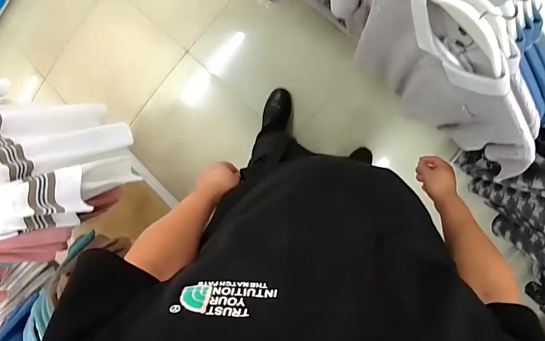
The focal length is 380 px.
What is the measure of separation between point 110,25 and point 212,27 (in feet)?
1.77

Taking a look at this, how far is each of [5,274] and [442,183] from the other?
3.654ft

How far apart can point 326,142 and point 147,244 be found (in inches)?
45.94

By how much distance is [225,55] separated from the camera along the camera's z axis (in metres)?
1.55

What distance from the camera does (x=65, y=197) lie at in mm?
840

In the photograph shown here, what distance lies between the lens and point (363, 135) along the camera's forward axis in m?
1.54

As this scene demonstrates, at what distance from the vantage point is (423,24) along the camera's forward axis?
0.46 meters

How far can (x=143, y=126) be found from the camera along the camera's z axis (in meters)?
1.64

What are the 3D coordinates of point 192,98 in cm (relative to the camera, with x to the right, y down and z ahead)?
(-34.0, -30.9, 157.8)

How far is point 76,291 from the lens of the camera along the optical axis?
30.3cm

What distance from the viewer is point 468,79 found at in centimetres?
45.0

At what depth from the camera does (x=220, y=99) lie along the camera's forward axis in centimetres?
155.6

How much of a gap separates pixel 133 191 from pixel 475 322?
4.962 ft

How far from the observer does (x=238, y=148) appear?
1.55 metres

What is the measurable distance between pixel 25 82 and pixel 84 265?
2008 mm

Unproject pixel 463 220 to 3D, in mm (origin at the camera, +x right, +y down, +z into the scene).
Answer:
(328, 82, 588)

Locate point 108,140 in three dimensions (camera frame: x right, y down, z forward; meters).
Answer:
(-0.608, -0.115, 1.309)
